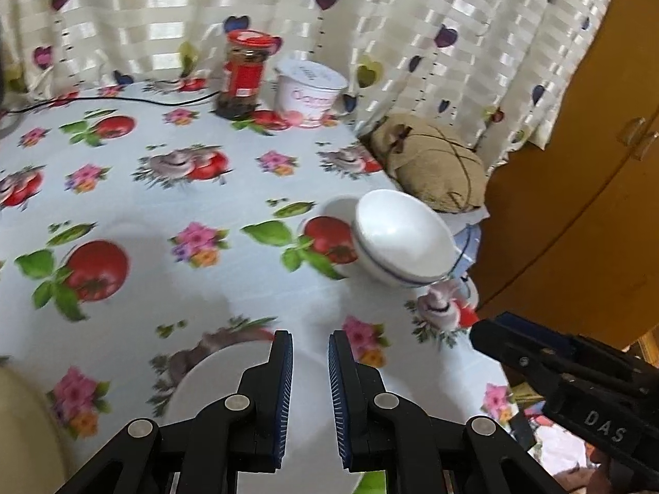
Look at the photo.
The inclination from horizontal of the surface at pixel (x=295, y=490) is 9°.
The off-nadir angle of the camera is 44°.
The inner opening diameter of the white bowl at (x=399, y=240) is 0.105 m.
